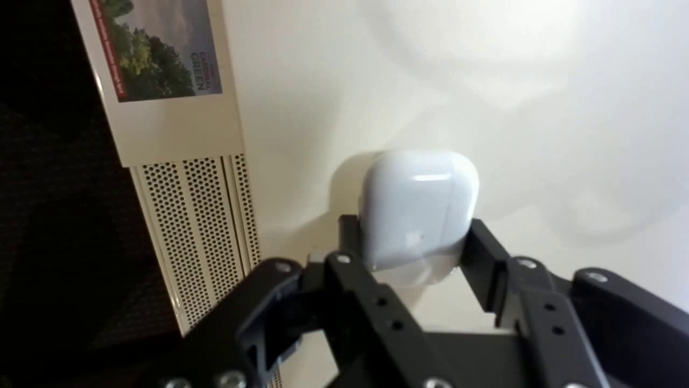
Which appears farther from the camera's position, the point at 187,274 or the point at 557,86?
the point at 187,274

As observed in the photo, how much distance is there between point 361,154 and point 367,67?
0.034 metres

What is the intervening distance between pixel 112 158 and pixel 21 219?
0.250 metres

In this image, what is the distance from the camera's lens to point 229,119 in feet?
1.045

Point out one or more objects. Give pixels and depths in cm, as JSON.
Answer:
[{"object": "airpod case", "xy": [418, 210], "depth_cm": 14.8}]

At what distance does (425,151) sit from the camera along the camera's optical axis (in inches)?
5.77

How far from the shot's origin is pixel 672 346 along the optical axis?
0.095 meters

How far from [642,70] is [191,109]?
0.927 feet

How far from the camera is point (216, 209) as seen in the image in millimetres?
350

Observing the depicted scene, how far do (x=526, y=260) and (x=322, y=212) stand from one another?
82 mm

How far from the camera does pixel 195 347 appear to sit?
85 millimetres

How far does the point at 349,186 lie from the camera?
6.61 inches

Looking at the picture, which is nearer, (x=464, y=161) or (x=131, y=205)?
(x=464, y=161)

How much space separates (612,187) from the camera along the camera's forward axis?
19.0 cm

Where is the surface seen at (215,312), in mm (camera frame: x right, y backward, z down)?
(-32, -97, 28)

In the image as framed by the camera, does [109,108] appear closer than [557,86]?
No

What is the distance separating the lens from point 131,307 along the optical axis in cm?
105.0

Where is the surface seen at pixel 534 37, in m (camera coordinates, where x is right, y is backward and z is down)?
(0.073, -0.151, -0.060)
